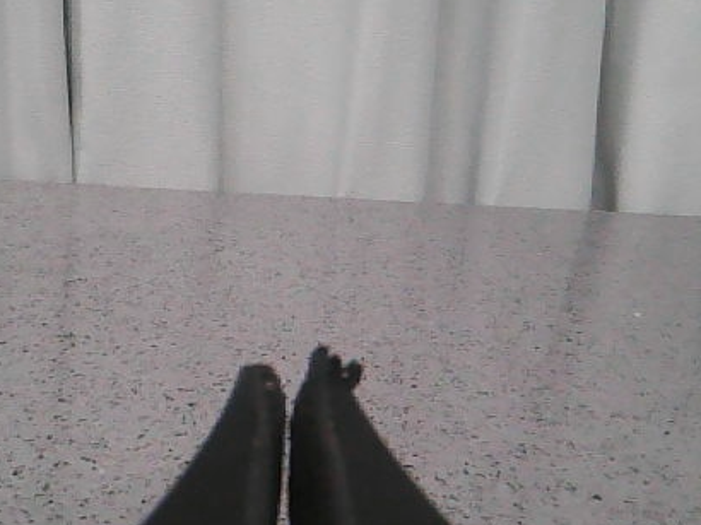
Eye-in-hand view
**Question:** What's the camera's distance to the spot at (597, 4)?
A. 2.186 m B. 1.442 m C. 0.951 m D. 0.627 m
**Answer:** D

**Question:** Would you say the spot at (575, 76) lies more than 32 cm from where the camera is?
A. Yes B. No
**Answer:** A

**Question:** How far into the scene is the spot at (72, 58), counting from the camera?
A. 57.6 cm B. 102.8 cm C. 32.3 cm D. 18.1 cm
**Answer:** A

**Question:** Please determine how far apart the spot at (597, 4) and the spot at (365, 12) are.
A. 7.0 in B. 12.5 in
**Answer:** A

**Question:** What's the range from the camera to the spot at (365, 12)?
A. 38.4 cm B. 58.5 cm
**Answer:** B

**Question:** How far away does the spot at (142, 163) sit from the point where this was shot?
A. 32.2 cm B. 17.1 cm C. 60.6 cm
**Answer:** C

